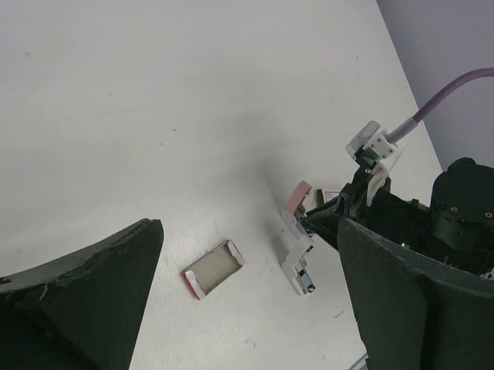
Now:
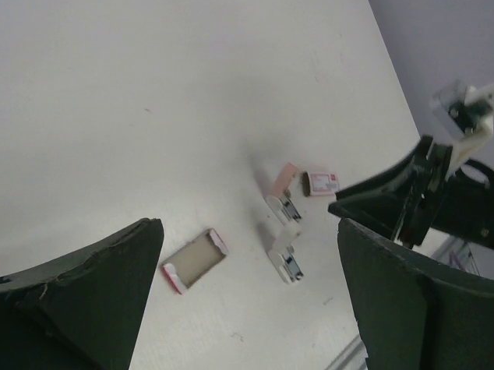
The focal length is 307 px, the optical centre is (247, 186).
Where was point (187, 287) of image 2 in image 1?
[205, 293]
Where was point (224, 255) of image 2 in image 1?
[240, 266]
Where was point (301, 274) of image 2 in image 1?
[313, 287]
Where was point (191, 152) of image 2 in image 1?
[212, 169]
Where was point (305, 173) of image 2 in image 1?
[319, 190]
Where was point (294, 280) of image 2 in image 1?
[306, 292]
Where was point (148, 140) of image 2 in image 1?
[174, 158]
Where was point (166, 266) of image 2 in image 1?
[187, 272]
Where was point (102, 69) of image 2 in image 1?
[137, 94]
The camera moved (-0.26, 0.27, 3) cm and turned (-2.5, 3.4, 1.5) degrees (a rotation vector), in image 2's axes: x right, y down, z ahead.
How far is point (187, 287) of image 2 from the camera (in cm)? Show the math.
Match in image 1: (205, 293)
Lens distortion: small
Corrected for the turn = (205, 293) rotated by (2.5, -3.4, -1.5) degrees = (190, 280)
Parallax in y = 280 - 287 = -7 px, too small to triangulate
Estimated depth ≈ 33.6 cm
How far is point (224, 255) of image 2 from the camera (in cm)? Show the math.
Match in image 1: (240, 266)
Lens distortion: small
Corrected for the turn = (240, 266) rotated by (2.5, -3.4, -1.5) degrees = (224, 252)
Parallax in y = 252 - 255 = -3 px, too small to triangulate
Estimated depth ≈ 37.2 cm
